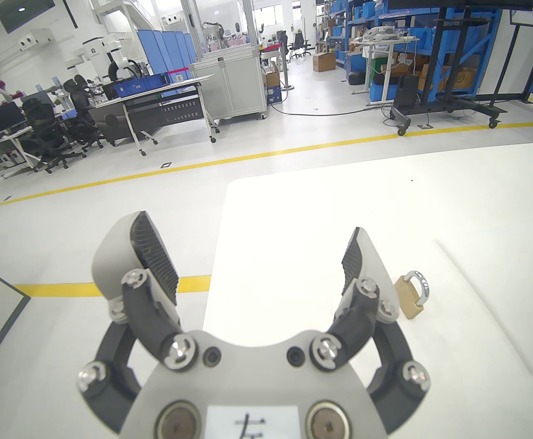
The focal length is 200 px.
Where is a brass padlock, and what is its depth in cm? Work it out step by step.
Position in the image: (411, 304)
Edges: (408, 273), (419, 313)
Apparent size = √((419 - 408)² + (313 - 273)²) = 41 px
Real size ≈ 4.9 cm
Distance from the camera = focal length × real size / apparent size = 200 × 4.9 / 41 = 23.9 cm
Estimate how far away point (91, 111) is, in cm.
306.7
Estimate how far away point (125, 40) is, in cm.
530.6
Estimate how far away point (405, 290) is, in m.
0.25
